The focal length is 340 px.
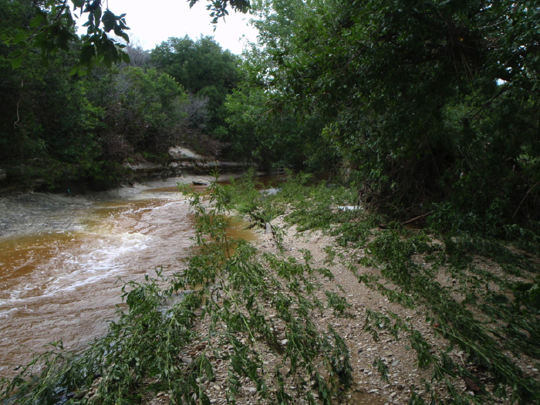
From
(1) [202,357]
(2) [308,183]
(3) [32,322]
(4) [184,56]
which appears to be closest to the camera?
(1) [202,357]

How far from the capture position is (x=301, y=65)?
4680mm

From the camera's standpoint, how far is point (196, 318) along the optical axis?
3.70 metres

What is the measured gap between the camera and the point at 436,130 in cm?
496

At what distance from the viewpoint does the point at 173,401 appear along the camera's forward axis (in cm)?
225

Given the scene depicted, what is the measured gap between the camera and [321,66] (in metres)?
4.53

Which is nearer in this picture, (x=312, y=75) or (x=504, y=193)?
(x=312, y=75)

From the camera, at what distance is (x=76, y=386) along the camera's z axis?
8.20ft

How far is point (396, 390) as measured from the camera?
2.58 meters

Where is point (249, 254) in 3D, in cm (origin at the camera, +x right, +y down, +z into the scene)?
(-28, 73, 475)

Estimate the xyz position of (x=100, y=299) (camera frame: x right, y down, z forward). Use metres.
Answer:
(-2.39, 1.37, 4.85)

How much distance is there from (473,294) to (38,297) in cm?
569

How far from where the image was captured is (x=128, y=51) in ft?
106

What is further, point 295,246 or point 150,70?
point 150,70

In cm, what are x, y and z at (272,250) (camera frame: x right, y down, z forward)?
(5, 95, 683)

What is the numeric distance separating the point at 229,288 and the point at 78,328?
189cm

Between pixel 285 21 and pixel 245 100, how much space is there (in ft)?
16.1

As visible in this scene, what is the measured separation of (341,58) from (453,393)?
379 centimetres

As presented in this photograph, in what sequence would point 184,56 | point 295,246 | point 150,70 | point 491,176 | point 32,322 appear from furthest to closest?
point 184,56
point 150,70
point 295,246
point 491,176
point 32,322

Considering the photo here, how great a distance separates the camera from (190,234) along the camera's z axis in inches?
341

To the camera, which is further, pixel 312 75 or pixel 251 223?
pixel 251 223

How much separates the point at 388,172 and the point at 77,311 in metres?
6.13

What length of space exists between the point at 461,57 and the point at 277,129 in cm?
1619
